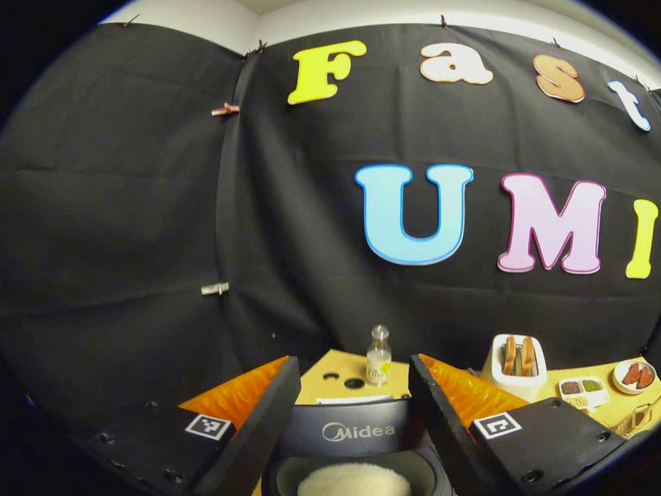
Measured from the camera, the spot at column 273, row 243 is 0.837 m away.
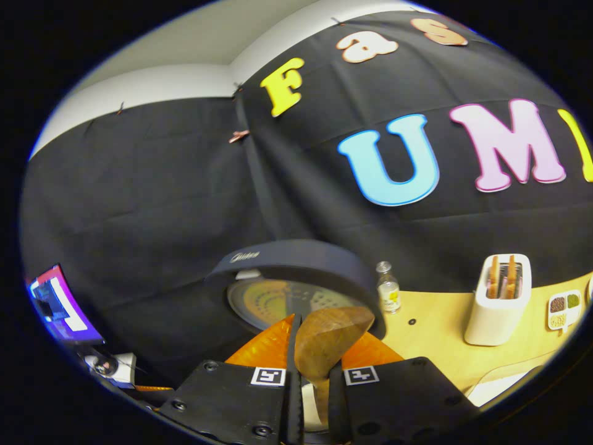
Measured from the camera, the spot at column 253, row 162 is 0.877 m away.
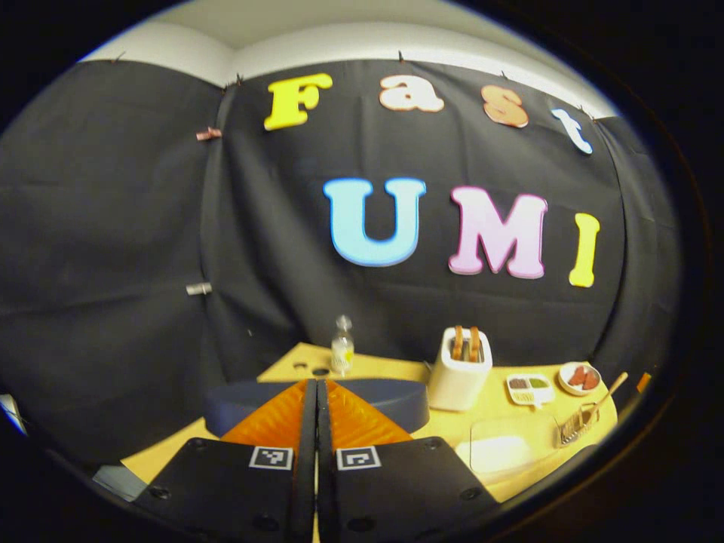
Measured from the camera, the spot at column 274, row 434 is 0.075 m away.
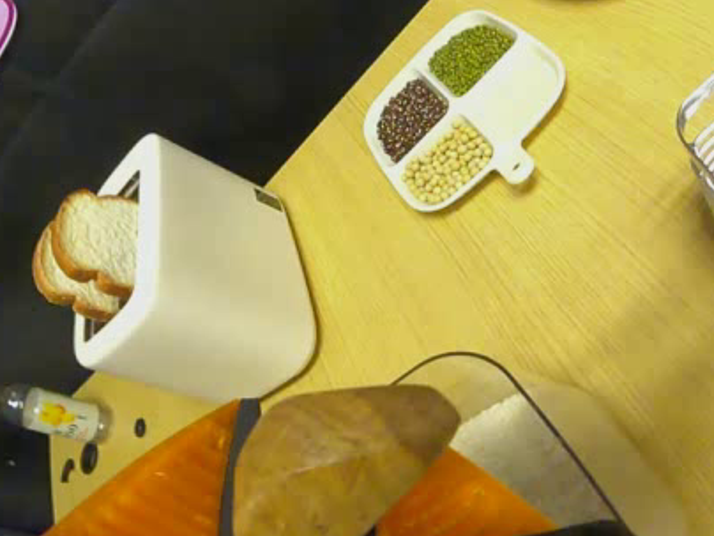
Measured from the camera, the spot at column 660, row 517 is 0.223 m away.
